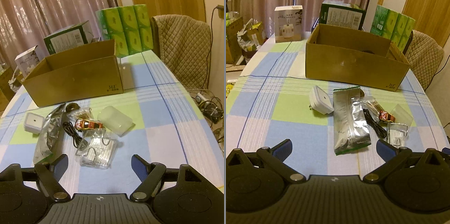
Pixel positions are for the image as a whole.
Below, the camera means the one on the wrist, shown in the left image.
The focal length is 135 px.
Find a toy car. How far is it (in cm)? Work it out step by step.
Location: (88, 124)
Edge pixels: (74, 126), (100, 122)
Apparent size = √((100 - 74)² + (126 - 122)²) = 26 px
True size ≈ 6.2 cm
Depth = focal length · true size / apparent size = 135 · 6.2 / 26 = 32.2 cm
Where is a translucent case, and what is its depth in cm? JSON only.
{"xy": [114, 121], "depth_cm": 31.7}
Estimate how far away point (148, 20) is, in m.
0.501
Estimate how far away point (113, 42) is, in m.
0.468
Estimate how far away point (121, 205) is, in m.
0.051
